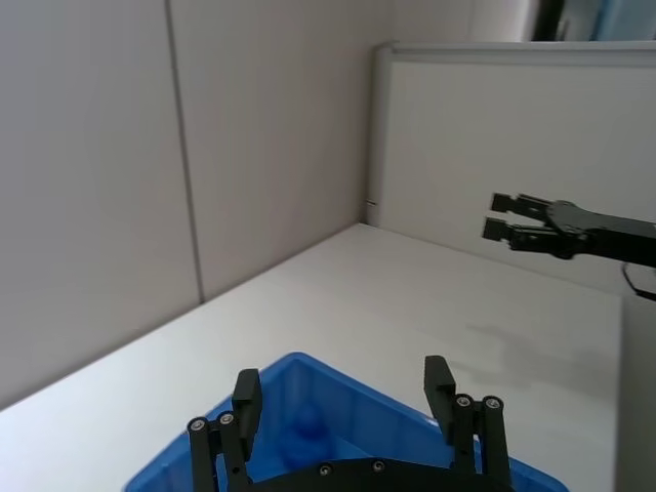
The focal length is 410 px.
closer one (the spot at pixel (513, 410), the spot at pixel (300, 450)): the spot at pixel (300, 450)
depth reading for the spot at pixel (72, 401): 40 centimetres
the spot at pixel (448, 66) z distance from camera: 68 centimetres
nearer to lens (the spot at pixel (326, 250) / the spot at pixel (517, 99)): the spot at pixel (517, 99)
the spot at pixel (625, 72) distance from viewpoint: 55 centimetres
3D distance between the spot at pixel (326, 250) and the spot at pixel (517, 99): 41 centimetres
